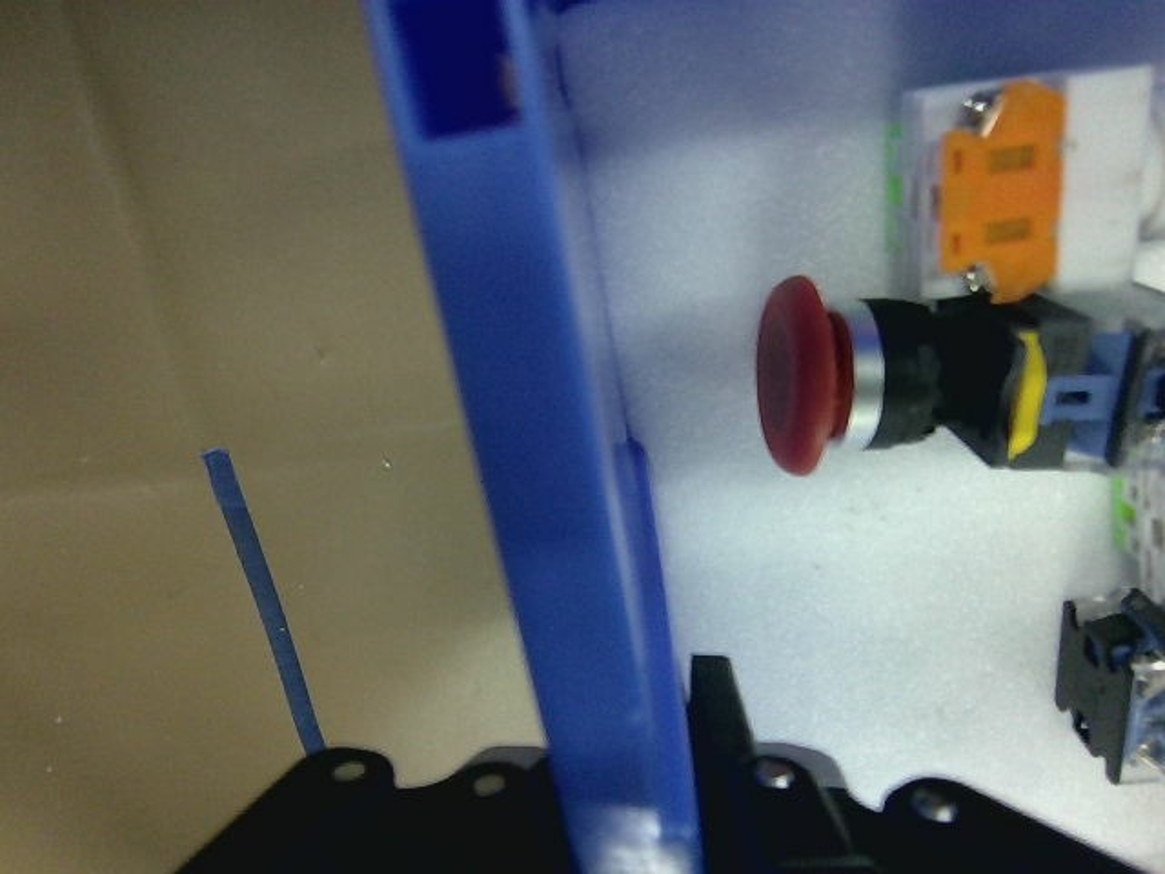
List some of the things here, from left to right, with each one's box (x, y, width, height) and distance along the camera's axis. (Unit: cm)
1. blue tape strip: [202, 448, 124, 306]; 31.2 cm
2. orange electrical component: [939, 80, 128, 224]; 17.9 cm

